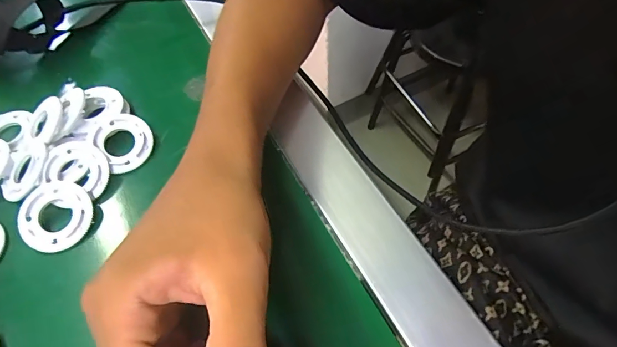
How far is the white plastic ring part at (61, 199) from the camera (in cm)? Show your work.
Endpoints: (17, 217), (93, 217)
True size ≈ 4.7 cm
Apparent size = 93 - 17 = 76 px
Focal length ≈ 400 px
Distance = focal length · true size / apparent size = 400 · 4.7 / 76 = 24.7 cm
